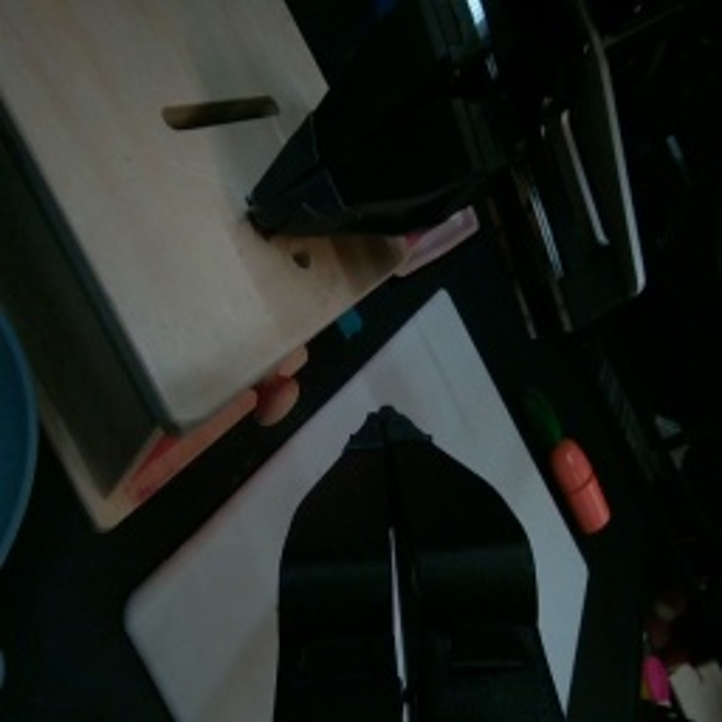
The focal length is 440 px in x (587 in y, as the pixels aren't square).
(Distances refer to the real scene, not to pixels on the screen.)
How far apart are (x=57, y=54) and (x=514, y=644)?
0.535ft

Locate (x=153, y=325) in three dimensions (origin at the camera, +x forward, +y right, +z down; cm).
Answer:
(12.5, -5.9, -0.8)

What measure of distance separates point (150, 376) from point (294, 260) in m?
0.07

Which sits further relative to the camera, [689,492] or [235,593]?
[689,492]

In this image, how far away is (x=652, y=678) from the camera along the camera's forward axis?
45.6 centimetres

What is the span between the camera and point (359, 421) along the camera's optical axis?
306mm

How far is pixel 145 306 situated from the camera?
126 mm

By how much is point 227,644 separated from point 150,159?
0.17 metres

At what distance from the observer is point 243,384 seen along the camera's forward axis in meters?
0.14

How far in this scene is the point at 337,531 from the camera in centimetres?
8.2

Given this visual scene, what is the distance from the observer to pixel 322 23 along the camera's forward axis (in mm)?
429

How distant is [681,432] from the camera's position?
2.183 ft

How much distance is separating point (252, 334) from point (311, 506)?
0.218ft

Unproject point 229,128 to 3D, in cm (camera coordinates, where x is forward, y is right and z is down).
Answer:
(16.3, -4.9, -6.5)

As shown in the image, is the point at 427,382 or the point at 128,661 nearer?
the point at 128,661

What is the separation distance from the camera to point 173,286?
0.434ft

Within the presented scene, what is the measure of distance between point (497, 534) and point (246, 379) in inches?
3.47

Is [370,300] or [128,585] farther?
[370,300]

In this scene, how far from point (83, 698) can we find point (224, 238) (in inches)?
5.91

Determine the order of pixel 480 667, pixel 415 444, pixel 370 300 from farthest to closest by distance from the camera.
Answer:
pixel 370 300 > pixel 415 444 > pixel 480 667

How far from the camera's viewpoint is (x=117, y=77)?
0.14m

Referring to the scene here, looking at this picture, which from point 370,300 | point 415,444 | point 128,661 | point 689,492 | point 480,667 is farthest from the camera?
point 689,492

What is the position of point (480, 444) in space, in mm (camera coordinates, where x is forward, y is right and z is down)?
(387, 105, 54)
